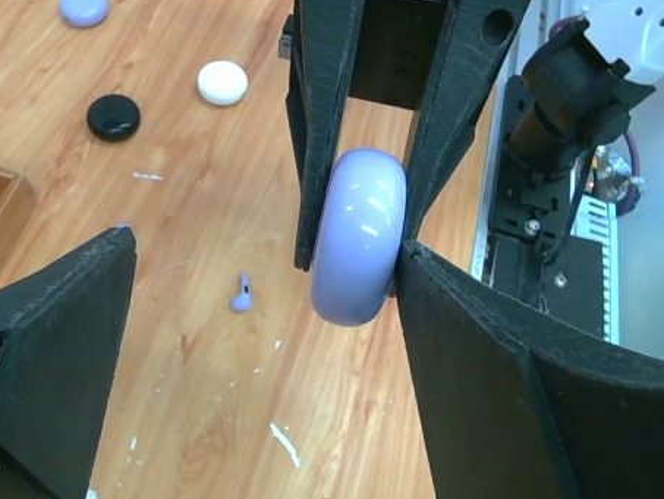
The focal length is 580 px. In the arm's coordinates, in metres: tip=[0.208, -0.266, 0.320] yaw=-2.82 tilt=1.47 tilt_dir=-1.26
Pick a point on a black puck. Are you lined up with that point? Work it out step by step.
Black puck: pixel (112, 113)
Going straight down, the gripper lands at: (236, 444)
Error right in the image ≈ -0.127 m
Error up in the image ≈ 0.269 m
Image right, in the arm's axes = (cos(yaw), sin(yaw)) = (cos(-2.82), sin(-2.82)) = (-0.949, -0.316)
Image up, in the arm's axes = (-sin(yaw), cos(yaw)) = (0.316, -0.949)
Move = error right * image right + error up * image up = -0.127 * (-0.949, -0.316) + 0.269 * (0.316, -0.949) = (0.206, -0.215) m
Target = tip + move = (0.208, -0.266) + (0.206, -0.215) = (0.414, -0.481) m
Distance to move = sqrt(0.206^2 + (-0.215)^2) = 0.298 m
Lined up (within 0.02 m)? 0.298 >= 0.02, so no
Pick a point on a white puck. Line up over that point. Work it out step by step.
White puck: pixel (222, 79)
Going straight down, the gripper lands at: (236, 444)
Error right in the image ≈ -0.030 m
Error up in the image ≈ 0.321 m
Image right, in the arm's axes = (cos(yaw), sin(yaw)) = (cos(-2.82), sin(-2.82)) = (-0.949, -0.316)
Image up, in the arm's axes = (-sin(yaw), cos(yaw)) = (0.316, -0.949)
Move = error right * image right + error up * image up = -0.030 * (-0.949, -0.316) + 0.321 * (0.316, -0.949) = (0.130, -0.295) m
Target = tip + move = (0.208, -0.266) + (0.130, -0.295) = (0.338, -0.561) m
Distance to move = sqrt(0.130^2 + (-0.295)^2) = 0.322 m
Lined up before the move (within 0.02 m)? 0.322 >= 0.02, so no
